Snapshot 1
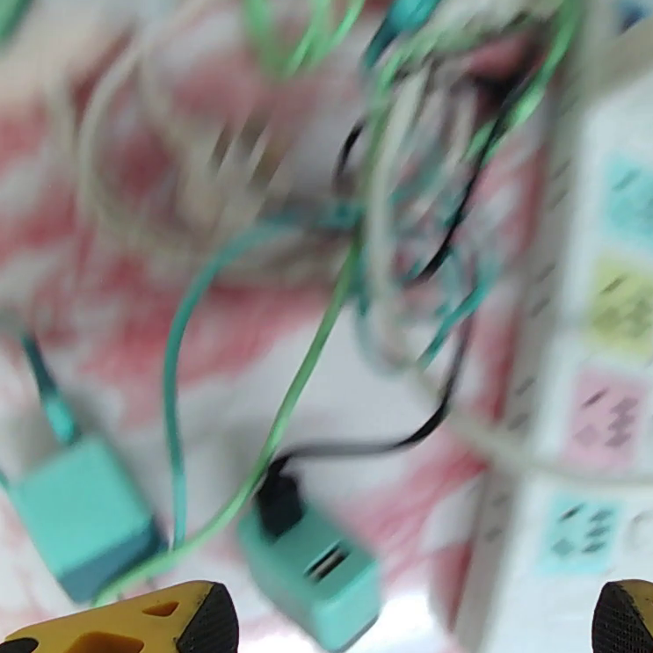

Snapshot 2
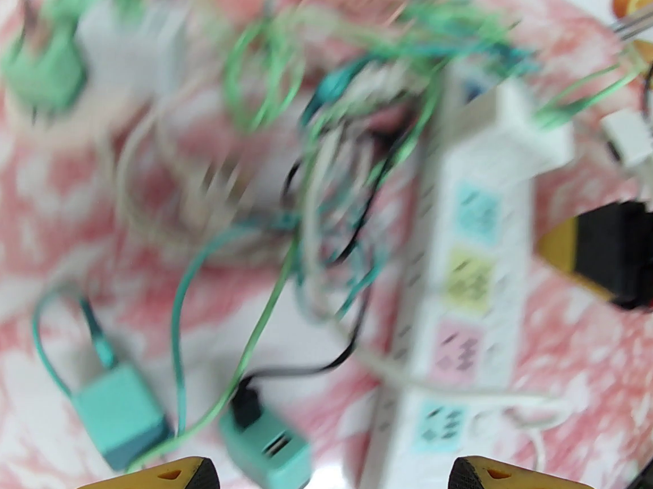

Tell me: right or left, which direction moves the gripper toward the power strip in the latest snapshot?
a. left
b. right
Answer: b. right
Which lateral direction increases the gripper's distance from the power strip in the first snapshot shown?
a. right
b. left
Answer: b. left
